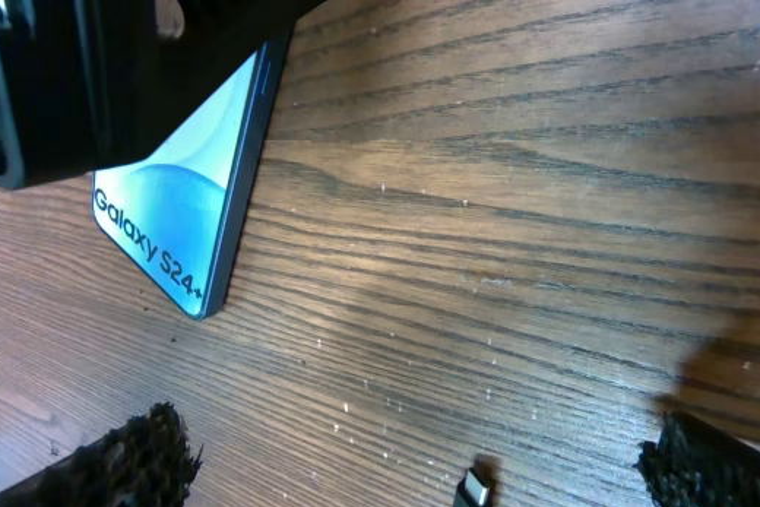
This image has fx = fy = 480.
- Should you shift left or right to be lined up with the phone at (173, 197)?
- left
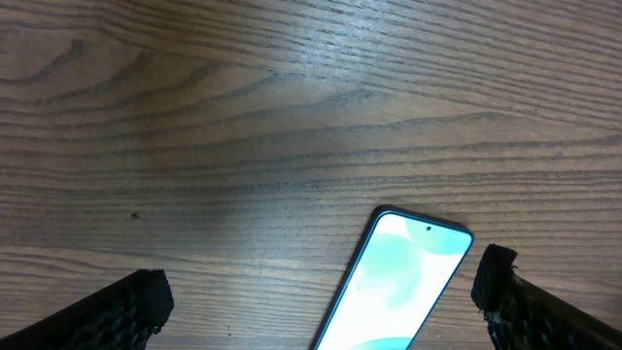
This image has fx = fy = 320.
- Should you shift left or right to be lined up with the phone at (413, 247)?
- right
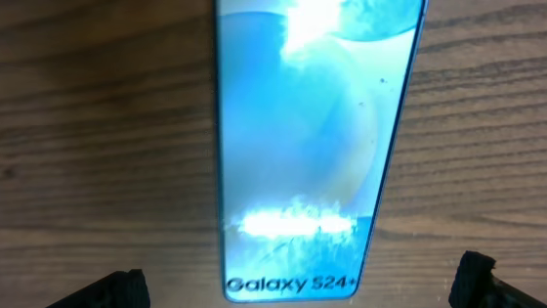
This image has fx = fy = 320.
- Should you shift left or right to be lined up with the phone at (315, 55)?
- right
